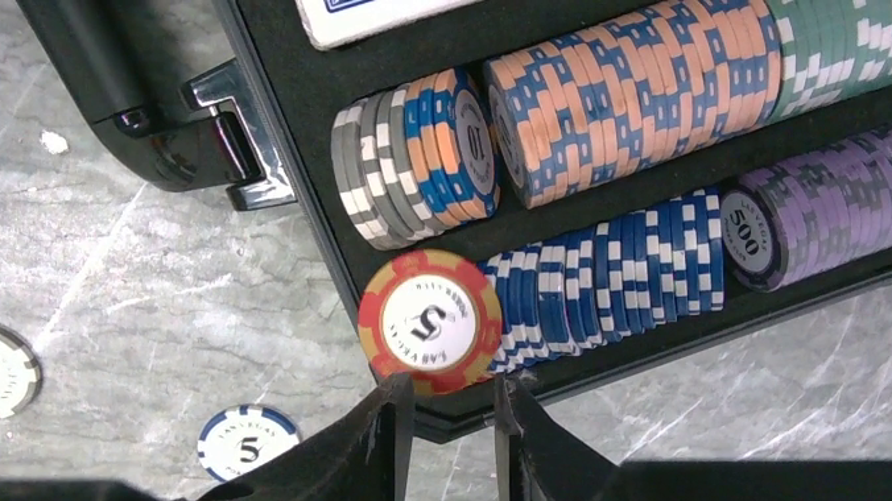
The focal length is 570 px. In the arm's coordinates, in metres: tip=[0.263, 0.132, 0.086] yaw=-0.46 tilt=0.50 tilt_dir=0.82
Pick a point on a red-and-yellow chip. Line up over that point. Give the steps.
Red-and-yellow chip: at (429, 315)
Going straight down, the gripper lands at: (451, 373)
Error right in the image ≈ -0.004 m
Error up in the image ≈ 0.016 m
Image right, in the arm's axes = (cos(yaw), sin(yaw)) = (cos(-0.46), sin(-0.46)) = (0.896, -0.444)
Image up, in the arm's axes = (-sin(yaw), cos(yaw)) = (0.444, 0.896)
Move = error right · image right + error up · image up = -0.004 · (0.896, -0.444) + 0.016 · (0.444, 0.896) = (0.004, 0.016) m
Target = tip + move = (0.263, 0.132) + (0.004, 0.016) = (0.267, 0.148) m
Length of the move = √(0.004² + 0.016²) = 0.016 m
Lined up already (within 0.02 m)? 0.016 < 0.02, so yes
